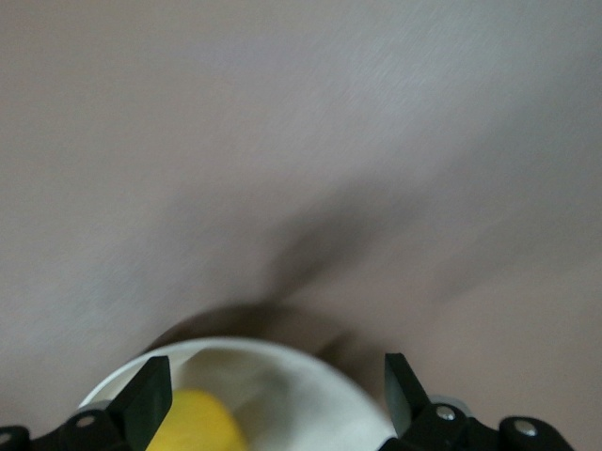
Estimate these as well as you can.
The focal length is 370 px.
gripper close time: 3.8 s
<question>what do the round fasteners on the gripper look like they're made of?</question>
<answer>They look like shiny metal.</answer>
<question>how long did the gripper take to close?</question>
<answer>It took 3.8 s to close.</answer>
<question>What is the distance between the camera and the pale plate seen at (301, 384) in centimeters?</question>
<answer>19.7 cm</answer>
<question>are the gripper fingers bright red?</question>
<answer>no, they're black</answer>
<question>Find the distance between point (516, 135) and the camera. [centimeters]</question>
<answer>17.9 cm</answer>
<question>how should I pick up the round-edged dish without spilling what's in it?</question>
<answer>grip the rim gently, keep it level</answer>
